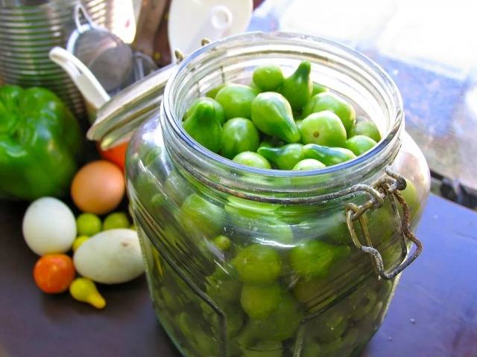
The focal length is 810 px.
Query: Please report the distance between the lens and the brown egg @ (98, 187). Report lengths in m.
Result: 0.701 m
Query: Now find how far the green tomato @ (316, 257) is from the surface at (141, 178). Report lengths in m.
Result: 0.139 m
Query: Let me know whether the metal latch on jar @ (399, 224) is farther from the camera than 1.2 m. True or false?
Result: false
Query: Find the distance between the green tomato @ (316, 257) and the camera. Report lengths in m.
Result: 0.496 m
